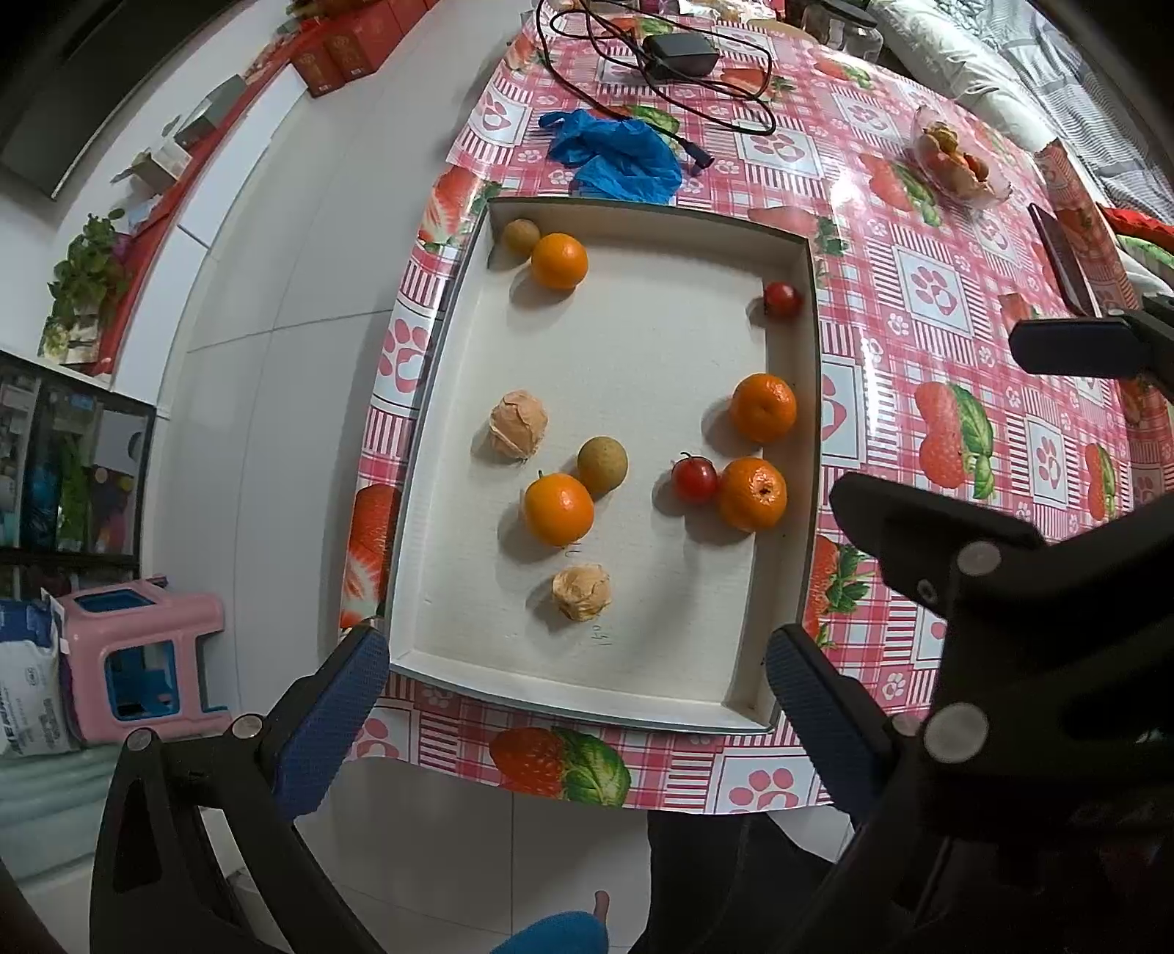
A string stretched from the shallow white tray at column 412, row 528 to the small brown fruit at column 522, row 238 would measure 7.3 inches.
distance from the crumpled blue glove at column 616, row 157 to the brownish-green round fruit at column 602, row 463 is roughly 9.5 inches
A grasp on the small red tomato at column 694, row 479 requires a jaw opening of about 1.0 inches.
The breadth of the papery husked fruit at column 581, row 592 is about 1.2 inches.
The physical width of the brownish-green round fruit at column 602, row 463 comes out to 1.1 inches.
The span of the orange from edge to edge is 1.4 inches.
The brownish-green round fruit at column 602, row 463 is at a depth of 8.7 inches.
